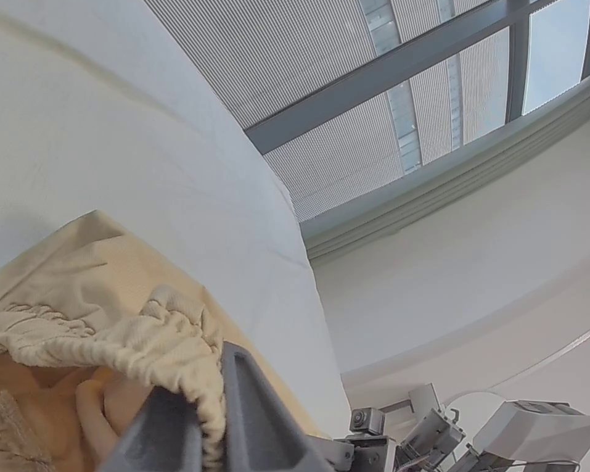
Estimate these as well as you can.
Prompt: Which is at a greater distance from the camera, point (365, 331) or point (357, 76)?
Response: Point (365, 331)

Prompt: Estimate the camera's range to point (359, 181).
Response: 1.94 m

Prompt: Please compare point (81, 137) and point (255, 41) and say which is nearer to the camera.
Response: Point (81, 137)

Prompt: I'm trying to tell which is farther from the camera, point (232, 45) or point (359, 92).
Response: Point (359, 92)

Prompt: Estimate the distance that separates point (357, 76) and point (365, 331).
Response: 1.49 m

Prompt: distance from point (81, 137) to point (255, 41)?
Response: 1.09 m

